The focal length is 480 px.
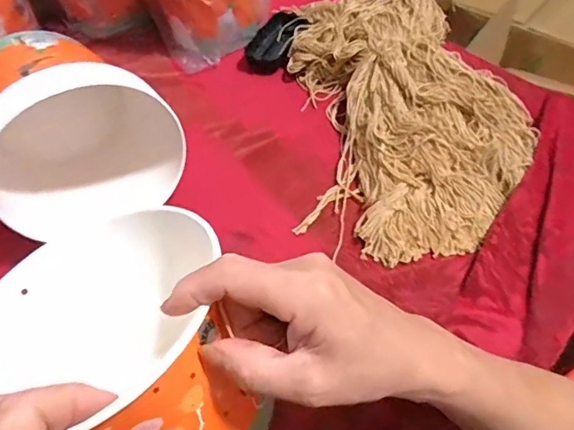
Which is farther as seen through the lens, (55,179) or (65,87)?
(55,179)

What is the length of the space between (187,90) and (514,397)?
512mm

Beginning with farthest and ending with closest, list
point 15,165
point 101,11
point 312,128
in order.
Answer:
point 101,11, point 312,128, point 15,165

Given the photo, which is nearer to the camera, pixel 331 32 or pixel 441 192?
pixel 441 192

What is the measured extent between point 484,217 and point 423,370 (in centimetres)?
25.4

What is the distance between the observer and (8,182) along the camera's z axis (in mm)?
508

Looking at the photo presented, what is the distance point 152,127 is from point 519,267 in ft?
1.370

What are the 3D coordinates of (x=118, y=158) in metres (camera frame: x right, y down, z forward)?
(-0.188, -0.064, 0.560)

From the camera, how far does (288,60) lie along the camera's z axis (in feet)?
2.085

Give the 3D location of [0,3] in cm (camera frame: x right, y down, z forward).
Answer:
(-35.2, -26.3, 62.6)

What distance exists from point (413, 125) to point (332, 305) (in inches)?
12.36

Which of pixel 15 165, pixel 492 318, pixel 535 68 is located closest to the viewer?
pixel 492 318

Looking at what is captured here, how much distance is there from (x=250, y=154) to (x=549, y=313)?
34.9 cm

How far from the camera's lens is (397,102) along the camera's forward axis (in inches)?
20.27

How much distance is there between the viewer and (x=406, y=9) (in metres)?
0.601

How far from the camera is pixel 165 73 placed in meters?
0.647

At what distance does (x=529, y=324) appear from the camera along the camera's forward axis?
0.405 meters

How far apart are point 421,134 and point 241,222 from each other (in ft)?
0.672

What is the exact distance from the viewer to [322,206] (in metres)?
0.500

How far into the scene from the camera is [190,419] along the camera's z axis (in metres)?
0.261

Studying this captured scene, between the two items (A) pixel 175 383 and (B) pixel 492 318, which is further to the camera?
(B) pixel 492 318

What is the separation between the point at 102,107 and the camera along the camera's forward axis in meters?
0.542

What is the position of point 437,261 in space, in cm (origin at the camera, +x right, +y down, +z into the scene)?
(14.4, 4.4, 45.2)
